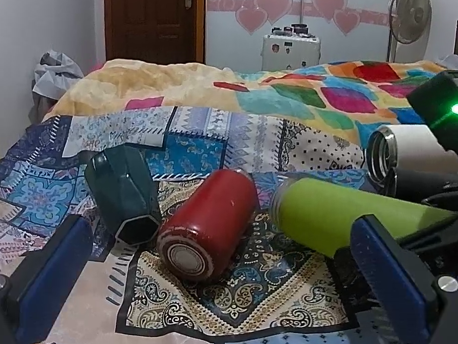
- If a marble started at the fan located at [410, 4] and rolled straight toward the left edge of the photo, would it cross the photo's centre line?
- Yes.
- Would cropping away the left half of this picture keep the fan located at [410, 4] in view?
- Yes.
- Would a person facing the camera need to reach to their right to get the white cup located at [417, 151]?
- No.
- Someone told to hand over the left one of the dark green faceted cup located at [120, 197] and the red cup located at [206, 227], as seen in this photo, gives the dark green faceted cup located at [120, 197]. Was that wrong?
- No.
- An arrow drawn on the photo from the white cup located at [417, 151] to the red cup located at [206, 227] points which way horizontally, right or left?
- Left.
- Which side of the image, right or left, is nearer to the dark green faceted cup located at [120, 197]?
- Left.
